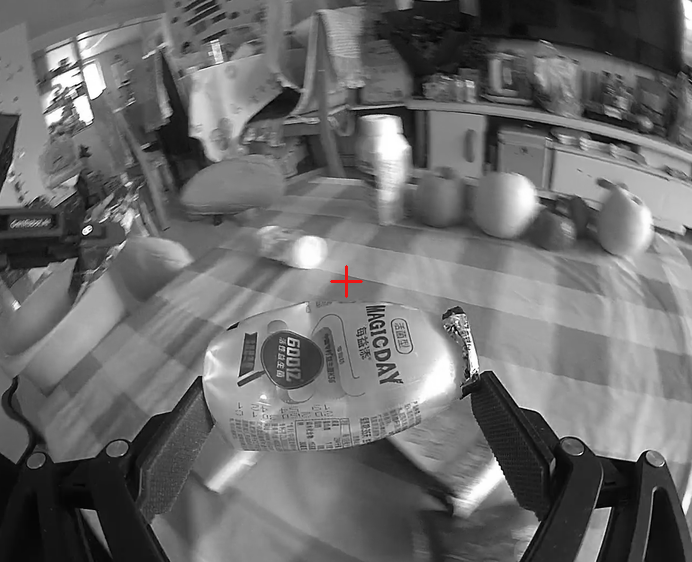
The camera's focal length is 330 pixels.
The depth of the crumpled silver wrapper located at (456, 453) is 148 mm.
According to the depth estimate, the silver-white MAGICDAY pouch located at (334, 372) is 105 mm from the camera.
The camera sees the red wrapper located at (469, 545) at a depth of 117 mm.
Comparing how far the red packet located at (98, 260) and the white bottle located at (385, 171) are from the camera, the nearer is the red packet.
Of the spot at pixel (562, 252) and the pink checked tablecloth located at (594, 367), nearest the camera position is the pink checked tablecloth located at (594, 367).
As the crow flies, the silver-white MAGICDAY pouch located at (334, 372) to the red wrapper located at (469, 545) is 122 mm.
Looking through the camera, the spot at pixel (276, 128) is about 1354 mm away.
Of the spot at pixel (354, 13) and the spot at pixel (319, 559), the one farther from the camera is the spot at pixel (354, 13).
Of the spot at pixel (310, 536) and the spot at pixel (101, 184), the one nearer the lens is the spot at pixel (310, 536).
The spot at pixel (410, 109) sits 1315 mm from the camera.
